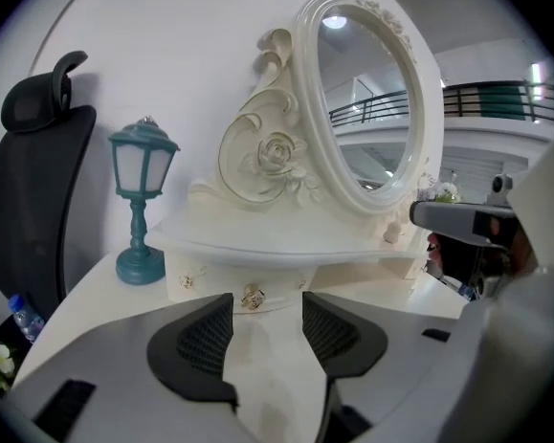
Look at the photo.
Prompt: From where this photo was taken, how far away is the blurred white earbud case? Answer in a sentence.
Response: I can't see the blurred white earbud case here.

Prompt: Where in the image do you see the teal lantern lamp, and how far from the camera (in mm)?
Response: [142, 200], 121 mm

